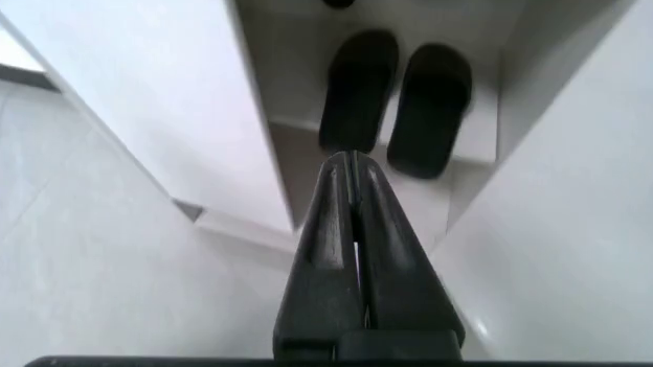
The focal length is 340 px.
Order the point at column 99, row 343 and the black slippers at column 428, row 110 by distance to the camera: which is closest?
The black slippers at column 428, row 110
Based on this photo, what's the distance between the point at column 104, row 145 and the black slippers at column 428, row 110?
~0.881 m
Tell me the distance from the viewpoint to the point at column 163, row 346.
~0.687 m
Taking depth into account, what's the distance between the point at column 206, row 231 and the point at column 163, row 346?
~0.245 m
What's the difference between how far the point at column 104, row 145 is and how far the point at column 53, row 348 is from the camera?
~0.209 m
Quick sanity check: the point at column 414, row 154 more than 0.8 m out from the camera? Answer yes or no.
No
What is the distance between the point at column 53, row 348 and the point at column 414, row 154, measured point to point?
~0.823 m
